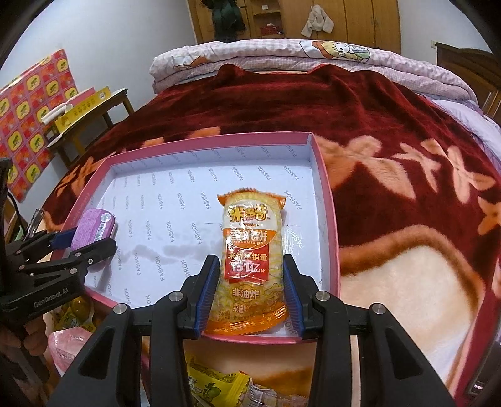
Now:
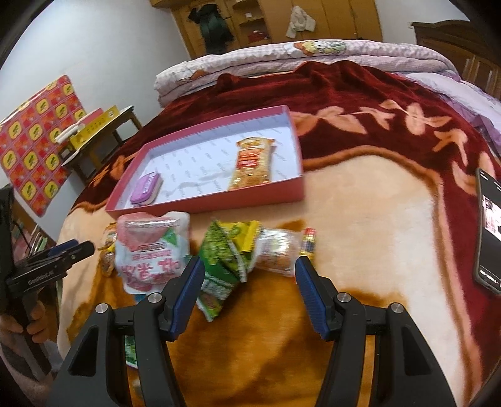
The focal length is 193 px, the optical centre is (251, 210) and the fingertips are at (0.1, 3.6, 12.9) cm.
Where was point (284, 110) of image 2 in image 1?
[308, 139]
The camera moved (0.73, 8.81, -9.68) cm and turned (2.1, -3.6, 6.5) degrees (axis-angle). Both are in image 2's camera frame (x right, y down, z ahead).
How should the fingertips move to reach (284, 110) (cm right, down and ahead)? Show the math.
Match in image 1: (308, 139)
Lens distortion: too large to triangulate
Depth by eye ≈ 26.8 cm
Right of the camera ≈ 5.2 cm
Down from the camera ≈ -15.6 cm
From the fingertips = (right, down, depth) - fingertips = (5.2, -15.6, 26.8) - (0.1, 3.6, 12.9) = (5.1, -19.2, 13.9) cm
Between the fingers? no
